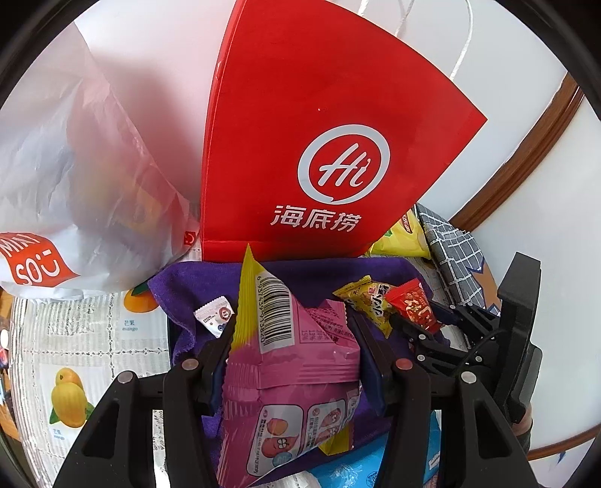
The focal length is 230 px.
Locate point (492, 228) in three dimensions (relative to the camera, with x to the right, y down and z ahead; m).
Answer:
(0.566, -0.094, 0.480)

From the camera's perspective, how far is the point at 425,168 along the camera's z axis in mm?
190

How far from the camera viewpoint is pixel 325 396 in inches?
3.12

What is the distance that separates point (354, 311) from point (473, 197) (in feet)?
1.768

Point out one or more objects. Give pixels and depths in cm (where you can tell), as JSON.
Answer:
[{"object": "pink pack", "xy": [293, 357], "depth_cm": 8.2}, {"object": "desk", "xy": [94, 338]}, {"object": "white bag", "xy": [75, 169]}, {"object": "yellow packet", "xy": [366, 302], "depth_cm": 26.6}]

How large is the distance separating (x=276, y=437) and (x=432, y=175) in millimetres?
252

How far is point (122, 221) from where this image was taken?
0.434 ft

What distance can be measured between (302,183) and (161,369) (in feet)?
0.700

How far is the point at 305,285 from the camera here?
0.904 ft

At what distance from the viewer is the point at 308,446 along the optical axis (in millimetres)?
72

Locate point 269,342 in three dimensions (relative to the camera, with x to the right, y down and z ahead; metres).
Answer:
(-0.010, 0.032, 0.087)

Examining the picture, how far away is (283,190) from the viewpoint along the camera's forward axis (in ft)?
0.611

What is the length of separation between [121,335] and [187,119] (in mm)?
230

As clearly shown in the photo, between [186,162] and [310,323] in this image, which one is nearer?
[310,323]

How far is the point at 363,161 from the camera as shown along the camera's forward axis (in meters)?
0.174

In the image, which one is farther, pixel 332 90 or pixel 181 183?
pixel 181 183

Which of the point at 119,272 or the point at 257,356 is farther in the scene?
the point at 119,272

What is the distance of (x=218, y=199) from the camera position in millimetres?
174
